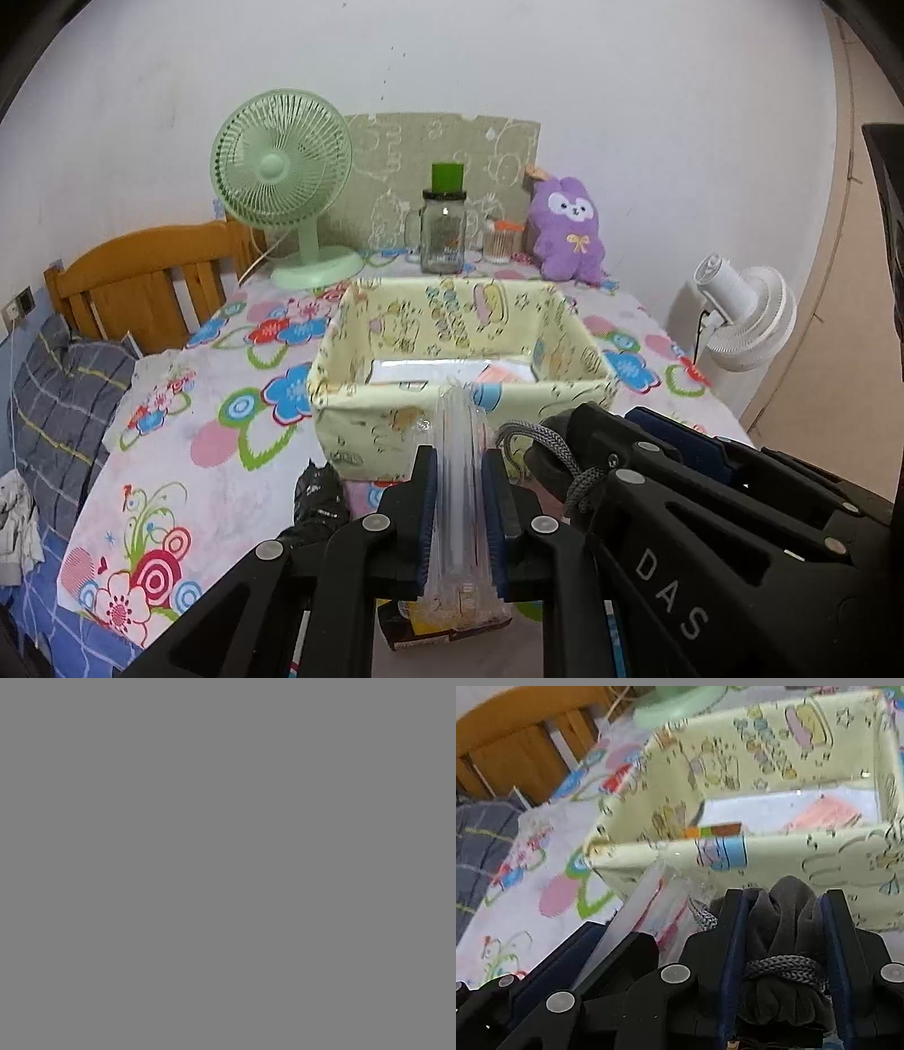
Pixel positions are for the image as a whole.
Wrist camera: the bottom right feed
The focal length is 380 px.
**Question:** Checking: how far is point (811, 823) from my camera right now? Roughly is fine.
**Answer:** 0.28 meters

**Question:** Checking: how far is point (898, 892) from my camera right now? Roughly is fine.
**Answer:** 0.18 meters

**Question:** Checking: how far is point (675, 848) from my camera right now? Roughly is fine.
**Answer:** 0.21 meters

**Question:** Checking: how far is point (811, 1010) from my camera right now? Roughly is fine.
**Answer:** 0.10 meters

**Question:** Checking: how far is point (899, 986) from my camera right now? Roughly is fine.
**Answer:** 0.07 meters

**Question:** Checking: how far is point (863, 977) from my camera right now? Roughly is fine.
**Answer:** 0.07 meters

